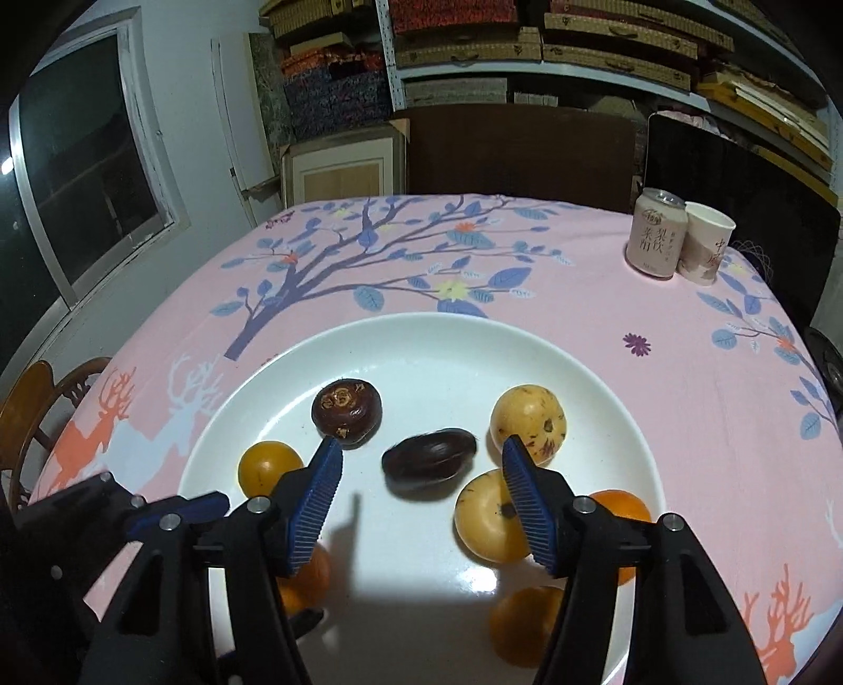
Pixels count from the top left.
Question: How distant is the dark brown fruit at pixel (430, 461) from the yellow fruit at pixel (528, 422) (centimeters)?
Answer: 4.9

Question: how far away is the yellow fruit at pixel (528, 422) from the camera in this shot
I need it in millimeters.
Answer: 144

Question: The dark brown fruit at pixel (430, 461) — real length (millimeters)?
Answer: 47

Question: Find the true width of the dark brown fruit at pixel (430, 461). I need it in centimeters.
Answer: 2.4

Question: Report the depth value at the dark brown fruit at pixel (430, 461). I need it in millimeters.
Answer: 143

